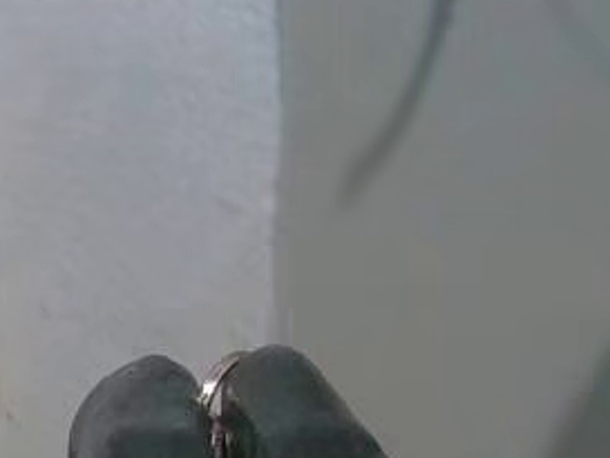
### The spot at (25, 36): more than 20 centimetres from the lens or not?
Yes.

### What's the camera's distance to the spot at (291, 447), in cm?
7.4 centimetres.

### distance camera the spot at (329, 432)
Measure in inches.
3.0 inches.

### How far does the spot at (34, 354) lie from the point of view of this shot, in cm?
30.0 centimetres.

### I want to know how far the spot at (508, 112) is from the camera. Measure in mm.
181 millimetres.

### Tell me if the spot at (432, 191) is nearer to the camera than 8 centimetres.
No.

